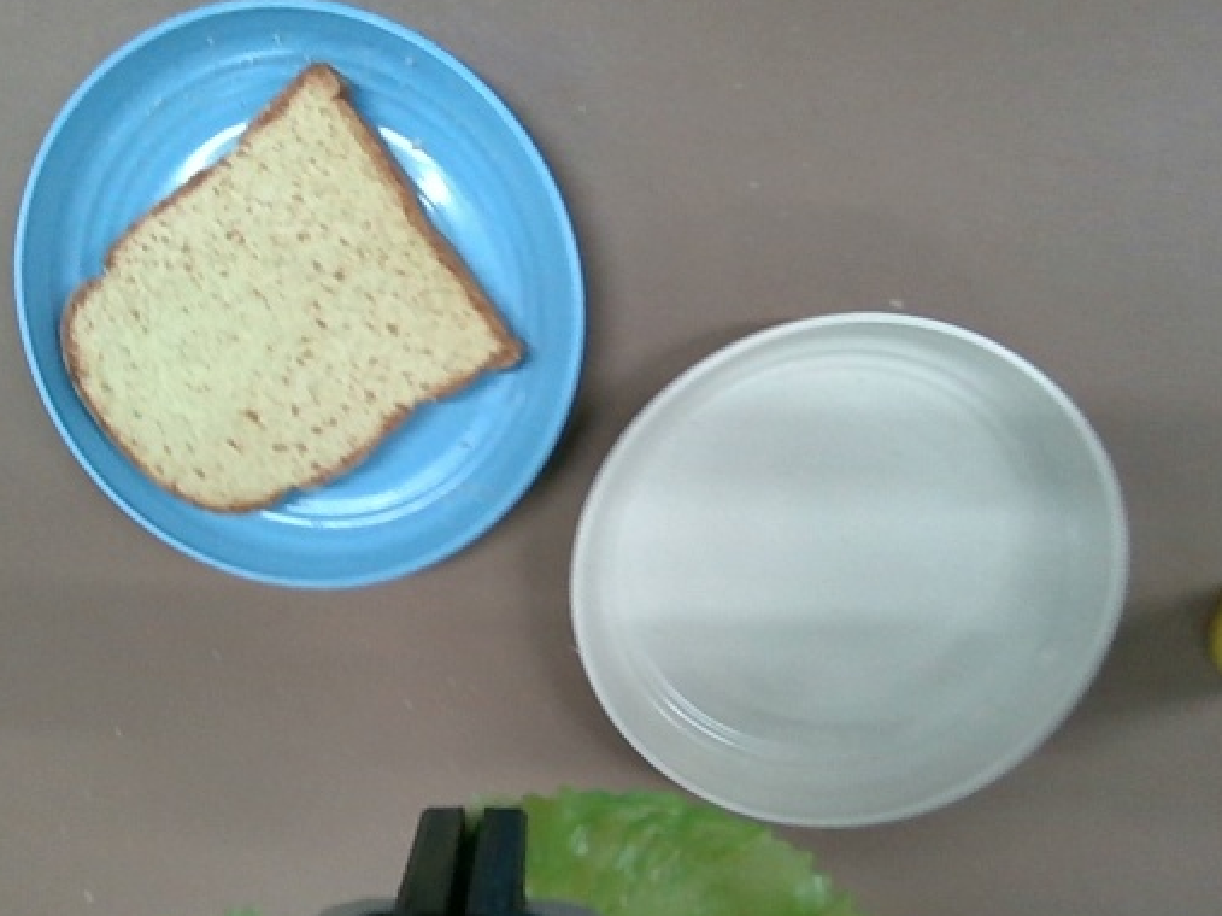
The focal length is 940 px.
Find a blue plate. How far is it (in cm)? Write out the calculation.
Position in the image: (165, 107)
Edge pixels: (87, 80), (512, 505)
Size in the image = sqrt((512 - 87)**2 + (505 - 80)**2) = 601 px
Actual size ~ 19.8 cm
Depth = focal length * actual size / size in the image = 940 * 19.8 / 601 = 31.0 cm
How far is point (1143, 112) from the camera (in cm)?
31.2
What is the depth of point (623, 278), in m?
0.34
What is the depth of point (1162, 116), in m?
0.31
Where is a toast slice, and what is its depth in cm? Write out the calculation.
Position in the image: (283, 307)
Edge pixels: (101, 423), (421, 208)
Size in the image = sqrt((421 - 101)**2 + (423 - 208)**2) = 386 px
Actual size ~ 14.0 cm
Depth = focal length * actual size / size in the image = 940 * 14.0 / 386 = 34.1 cm
